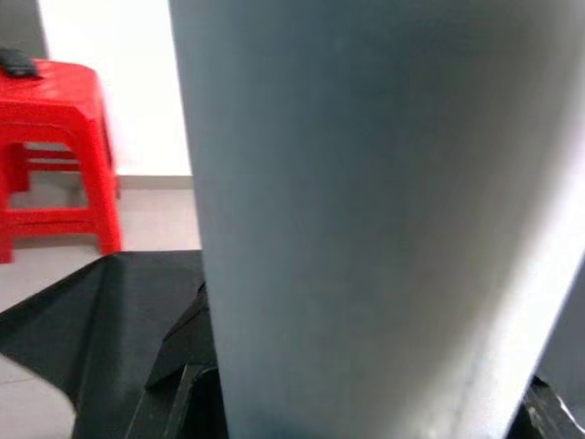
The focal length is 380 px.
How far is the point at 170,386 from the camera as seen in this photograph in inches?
2.41

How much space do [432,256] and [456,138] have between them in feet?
0.044

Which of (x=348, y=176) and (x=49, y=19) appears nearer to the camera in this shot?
(x=348, y=176)

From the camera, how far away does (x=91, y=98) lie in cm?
80.7

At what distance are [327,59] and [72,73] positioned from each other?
1007 millimetres

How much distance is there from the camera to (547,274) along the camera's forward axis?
4.8cm

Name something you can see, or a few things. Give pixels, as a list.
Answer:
- red plastic stool (52,154)

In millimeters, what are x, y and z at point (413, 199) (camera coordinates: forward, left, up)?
(40, -13, 2)

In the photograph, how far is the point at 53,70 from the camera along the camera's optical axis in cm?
82.8

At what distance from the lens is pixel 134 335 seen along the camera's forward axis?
0.186 metres

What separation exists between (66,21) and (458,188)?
110.7cm

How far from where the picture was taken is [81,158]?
2.783 feet

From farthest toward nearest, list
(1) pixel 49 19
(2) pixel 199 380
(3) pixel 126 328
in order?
(1) pixel 49 19 → (3) pixel 126 328 → (2) pixel 199 380

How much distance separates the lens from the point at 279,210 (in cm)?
4.4

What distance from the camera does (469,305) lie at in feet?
0.151

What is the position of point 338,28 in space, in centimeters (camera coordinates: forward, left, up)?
(3.4, -0.4, 1.7)

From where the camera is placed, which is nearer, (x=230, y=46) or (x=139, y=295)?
(x=230, y=46)
